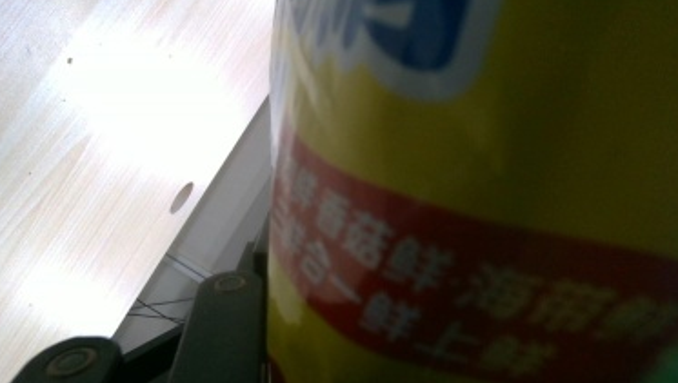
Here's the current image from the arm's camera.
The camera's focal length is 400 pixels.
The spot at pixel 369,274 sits 57 millimetres from the camera.
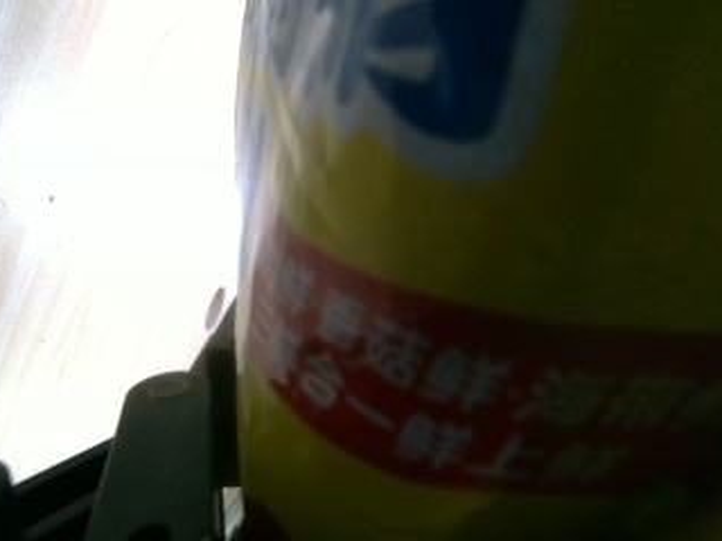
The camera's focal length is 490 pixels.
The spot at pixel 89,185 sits 259 millimetres from the camera.
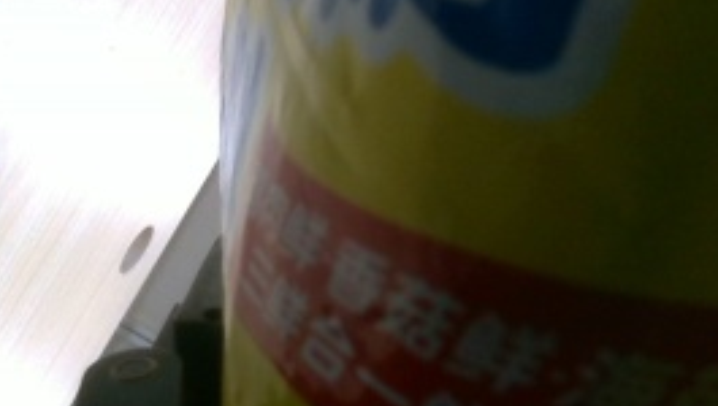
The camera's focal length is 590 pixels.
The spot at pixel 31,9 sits 246 millimetres from the camera.
